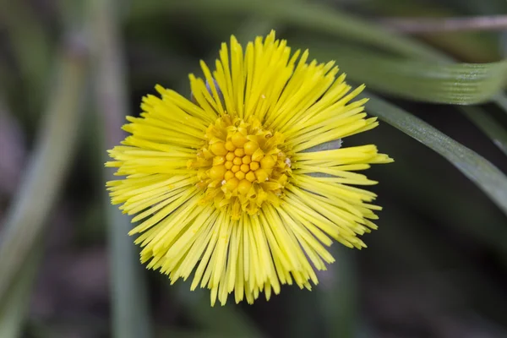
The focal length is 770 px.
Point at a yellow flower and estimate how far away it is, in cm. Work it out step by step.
Pixel: (248, 173)
Edge pixels: (142, 247), (362, 87)
Span in pixels = sqrt((362 - 142)^2 + (247 - 87)^2) = 272 px
Actual span ≈ 2.4 cm
Distance = focal length * actual span / span in pixels = 770 * 2.4 / 272 = 6.8 cm
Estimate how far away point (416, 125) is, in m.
0.066
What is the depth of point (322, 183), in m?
0.066
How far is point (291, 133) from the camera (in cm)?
6.9
